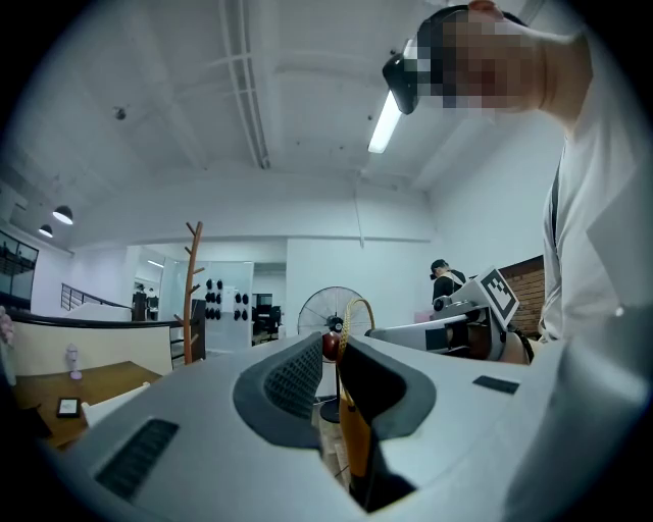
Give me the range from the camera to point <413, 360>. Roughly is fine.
6cm.
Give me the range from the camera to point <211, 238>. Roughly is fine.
194cm.
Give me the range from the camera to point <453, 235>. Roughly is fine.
201cm.
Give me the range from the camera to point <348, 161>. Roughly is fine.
220cm.
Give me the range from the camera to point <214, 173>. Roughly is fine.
217cm.
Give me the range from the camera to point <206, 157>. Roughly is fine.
204cm.
